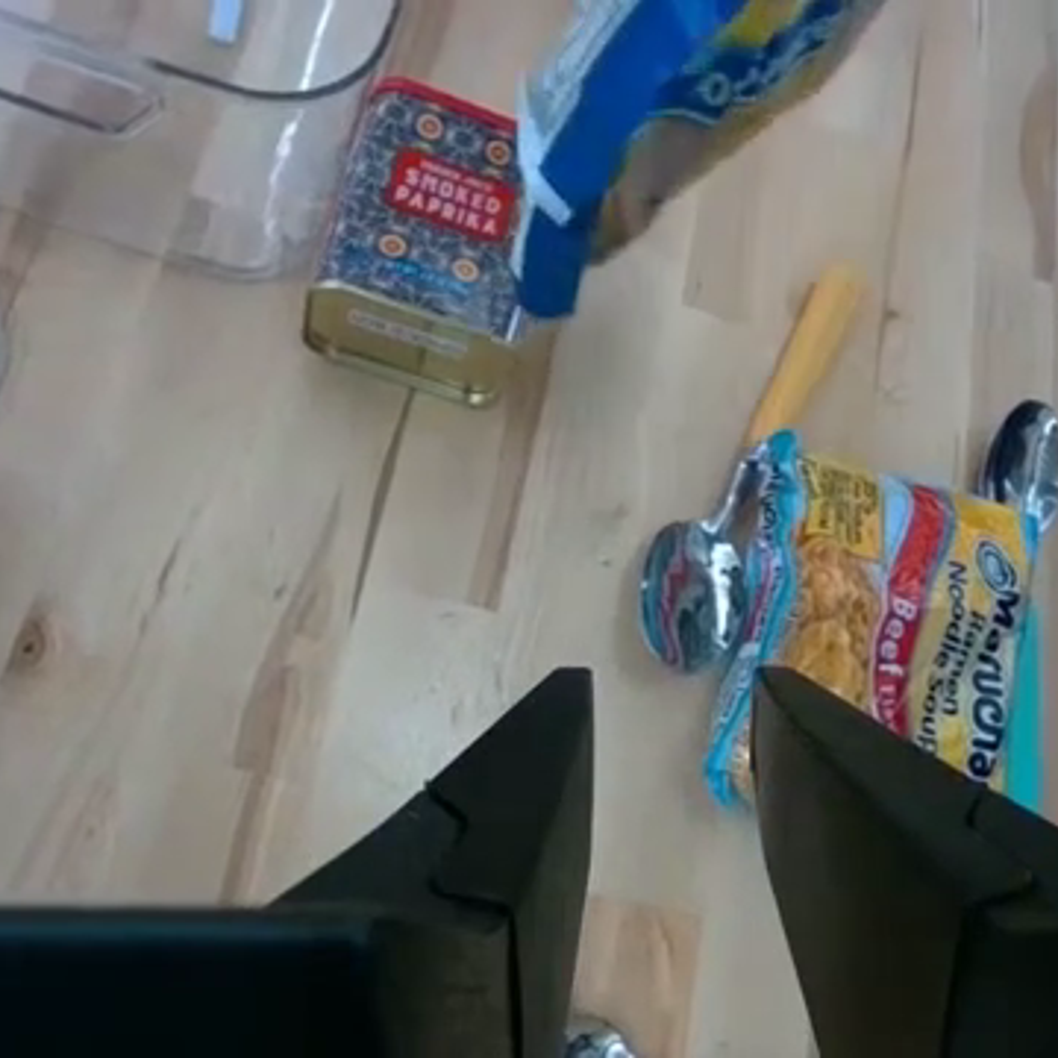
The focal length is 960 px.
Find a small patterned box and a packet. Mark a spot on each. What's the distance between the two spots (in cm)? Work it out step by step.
Small patterned box: at (412, 307), depth: about 27.7 cm
Packet: at (889, 559), depth: about 31.5 cm
Offset in the image plane: about 16.8 cm
Depth offset = 31.5 - 27.7 = 3.8 cm
Total distance = sqrt(offset in the image plane^2 + depth offset^2) = sqrt(16.8^2 + 3.8^2) = 17.2 cm
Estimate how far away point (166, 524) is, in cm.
28.3
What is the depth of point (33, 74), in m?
0.304
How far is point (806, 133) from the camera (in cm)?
40.7
